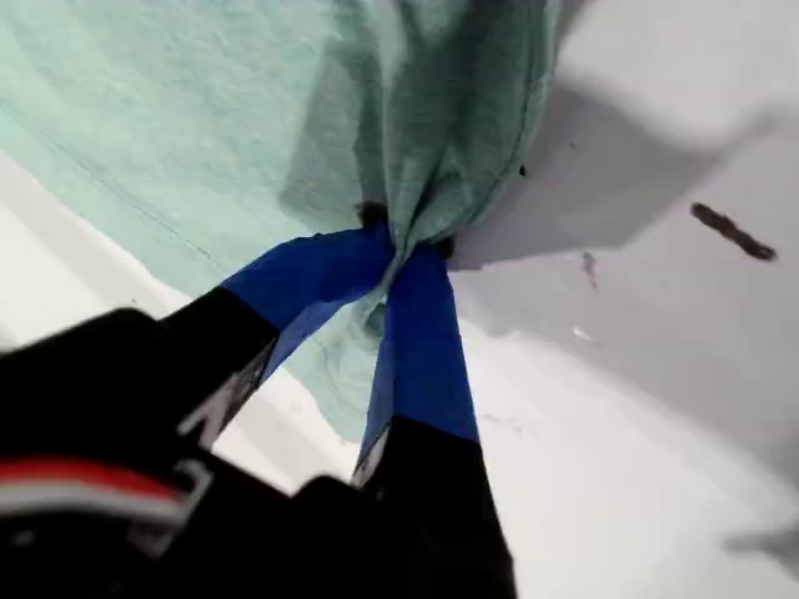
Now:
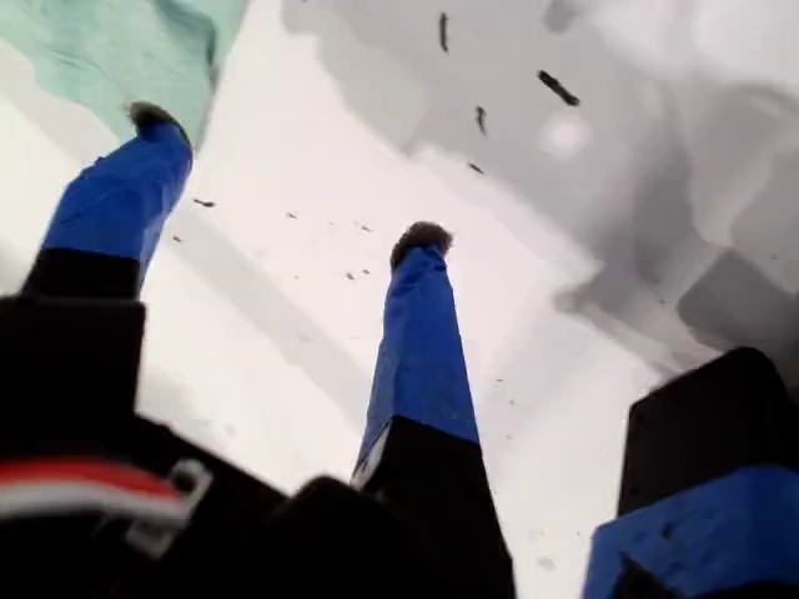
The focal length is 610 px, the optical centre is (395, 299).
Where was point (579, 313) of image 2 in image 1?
[771, 566]
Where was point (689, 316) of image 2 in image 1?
out of view
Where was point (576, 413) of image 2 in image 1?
out of view
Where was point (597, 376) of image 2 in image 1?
out of view
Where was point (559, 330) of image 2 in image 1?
[738, 580]
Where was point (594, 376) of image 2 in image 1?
out of view
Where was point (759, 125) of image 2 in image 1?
out of view
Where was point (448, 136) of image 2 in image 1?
[560, 333]
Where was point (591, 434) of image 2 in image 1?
out of view
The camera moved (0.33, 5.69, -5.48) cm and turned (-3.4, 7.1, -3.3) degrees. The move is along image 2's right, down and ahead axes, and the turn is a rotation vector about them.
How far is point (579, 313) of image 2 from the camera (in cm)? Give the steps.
In image 1: (771, 566)
Lens distortion: small
Without the rotation = (771, 566) rotated by (3.4, -7.1, 3.3) degrees = (653, 526)
Shift in y = 526 - 313 = 213 px
Pixels from centre = 526 - 299 = 227 px
Depth = (focal length * move down - pixels from centre * move ahead) / shift = (610 * 5.69 - 227 * (-5.48)) / 213 = (3470.9 - (-1243.96)) / 213 = 4714.86 / 213 = 22.1 cm
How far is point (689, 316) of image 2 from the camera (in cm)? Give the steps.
In image 1: out of view, so can't triangulate
Estimated depth: about 20.7 cm
